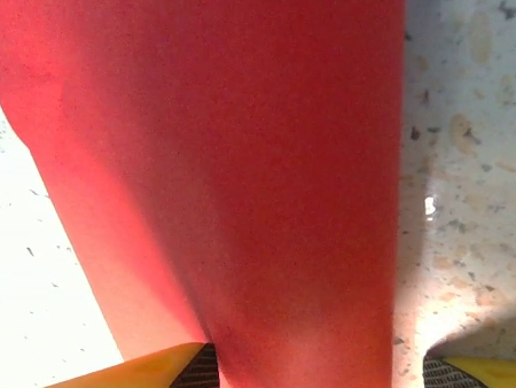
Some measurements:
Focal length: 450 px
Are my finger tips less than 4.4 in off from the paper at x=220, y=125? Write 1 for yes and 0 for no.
1

